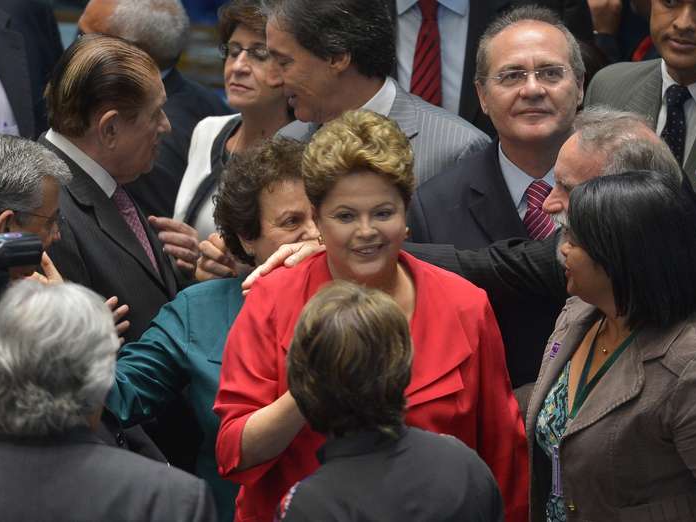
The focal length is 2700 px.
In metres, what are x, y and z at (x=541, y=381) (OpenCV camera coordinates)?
(0.53, 0.33, 7.45)

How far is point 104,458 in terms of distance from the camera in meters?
5.34

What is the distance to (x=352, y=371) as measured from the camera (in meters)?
5.49

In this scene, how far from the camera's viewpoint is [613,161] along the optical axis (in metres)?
7.71

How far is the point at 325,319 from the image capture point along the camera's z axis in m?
5.54

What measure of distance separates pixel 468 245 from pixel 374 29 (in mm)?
1121

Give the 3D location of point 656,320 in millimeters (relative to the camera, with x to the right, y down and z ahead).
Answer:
(761, 147, 6664)

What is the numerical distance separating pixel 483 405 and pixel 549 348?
0.54m

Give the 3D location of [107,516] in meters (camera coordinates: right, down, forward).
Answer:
(-0.46, 0.49, 5.21)

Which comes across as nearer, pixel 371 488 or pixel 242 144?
pixel 371 488

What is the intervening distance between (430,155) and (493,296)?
46.3 inches

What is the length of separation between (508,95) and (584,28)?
329 cm

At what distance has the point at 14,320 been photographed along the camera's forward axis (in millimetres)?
5277

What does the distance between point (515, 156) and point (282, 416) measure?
2868 millimetres

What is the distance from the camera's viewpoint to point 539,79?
9.18 m

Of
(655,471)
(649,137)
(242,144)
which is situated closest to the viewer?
(655,471)

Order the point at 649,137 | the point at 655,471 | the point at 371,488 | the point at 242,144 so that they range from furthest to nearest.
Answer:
the point at 242,144
the point at 649,137
the point at 655,471
the point at 371,488

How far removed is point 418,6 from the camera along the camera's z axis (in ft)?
38.3

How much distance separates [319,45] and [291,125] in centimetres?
112

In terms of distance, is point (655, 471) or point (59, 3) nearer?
point (655, 471)

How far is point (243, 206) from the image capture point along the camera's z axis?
7990 millimetres

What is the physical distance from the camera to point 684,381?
6391 millimetres

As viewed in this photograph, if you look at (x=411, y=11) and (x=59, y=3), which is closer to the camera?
(x=411, y=11)
